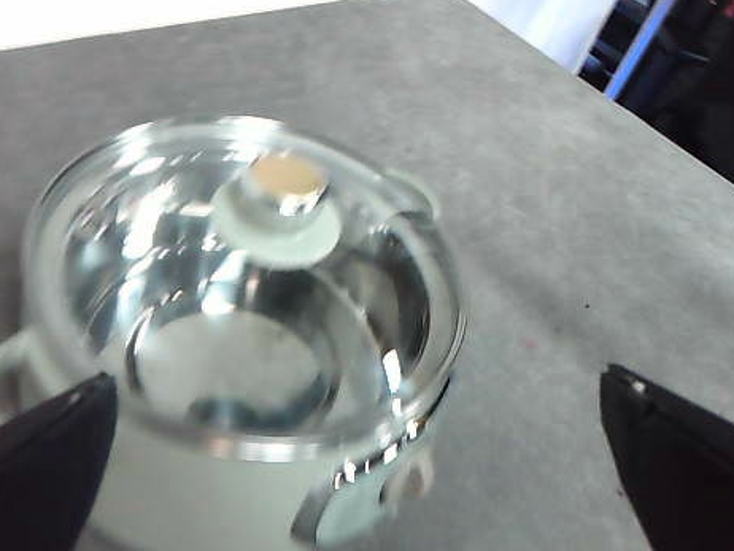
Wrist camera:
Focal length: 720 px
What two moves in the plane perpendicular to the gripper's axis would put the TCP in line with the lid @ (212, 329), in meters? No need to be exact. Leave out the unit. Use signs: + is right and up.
-0.11, -0.17

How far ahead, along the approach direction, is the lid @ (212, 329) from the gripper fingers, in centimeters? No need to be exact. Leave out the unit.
35

